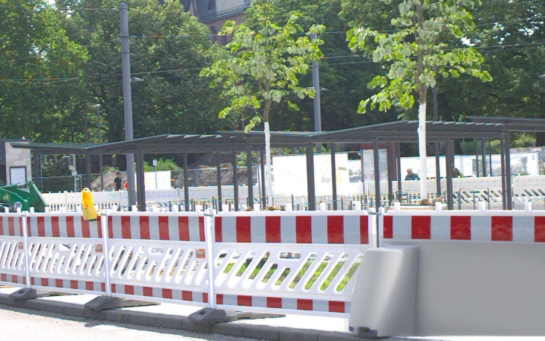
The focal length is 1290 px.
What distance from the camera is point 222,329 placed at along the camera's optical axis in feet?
40.9

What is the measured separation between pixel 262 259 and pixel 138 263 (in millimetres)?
2697

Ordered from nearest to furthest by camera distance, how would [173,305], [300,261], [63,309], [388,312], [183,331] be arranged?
[388,312] < [183,331] < [173,305] < [63,309] < [300,261]

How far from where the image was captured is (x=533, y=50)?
229ft

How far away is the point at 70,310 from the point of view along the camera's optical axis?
15.1 m

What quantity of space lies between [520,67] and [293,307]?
210 ft

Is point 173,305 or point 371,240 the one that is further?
point 173,305

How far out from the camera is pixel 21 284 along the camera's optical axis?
17.8m

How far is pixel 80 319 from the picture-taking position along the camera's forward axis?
46.3 ft

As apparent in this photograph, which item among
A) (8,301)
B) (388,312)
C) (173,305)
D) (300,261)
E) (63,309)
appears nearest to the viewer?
(388,312)

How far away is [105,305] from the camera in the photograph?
46.8 ft

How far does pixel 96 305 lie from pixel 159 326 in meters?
1.48

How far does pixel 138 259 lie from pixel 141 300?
22.4ft

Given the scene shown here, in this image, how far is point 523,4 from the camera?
66697 millimetres

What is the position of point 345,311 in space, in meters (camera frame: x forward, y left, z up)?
(11.48, -0.65, -1.24)

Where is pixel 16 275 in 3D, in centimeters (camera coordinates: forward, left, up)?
(1676, 334, -137)

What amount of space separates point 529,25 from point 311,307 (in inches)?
2450

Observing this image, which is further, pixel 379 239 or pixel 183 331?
pixel 183 331

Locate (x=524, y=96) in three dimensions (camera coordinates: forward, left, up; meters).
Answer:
(73.38, -14.28, 4.17)

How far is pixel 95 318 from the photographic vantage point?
47.2 ft

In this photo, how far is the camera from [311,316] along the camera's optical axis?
12.0 m

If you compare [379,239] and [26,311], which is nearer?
[379,239]

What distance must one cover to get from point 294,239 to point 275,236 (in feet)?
0.76
